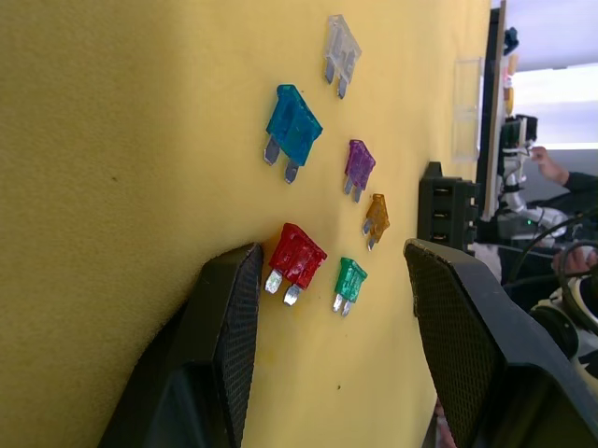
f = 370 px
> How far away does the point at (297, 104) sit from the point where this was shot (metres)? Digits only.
0.099
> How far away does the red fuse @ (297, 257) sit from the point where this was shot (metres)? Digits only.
0.104
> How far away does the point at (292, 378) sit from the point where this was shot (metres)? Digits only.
0.113
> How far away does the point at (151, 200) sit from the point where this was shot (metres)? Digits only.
0.068
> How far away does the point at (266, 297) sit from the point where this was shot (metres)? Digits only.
0.101
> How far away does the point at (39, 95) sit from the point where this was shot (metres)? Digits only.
0.052
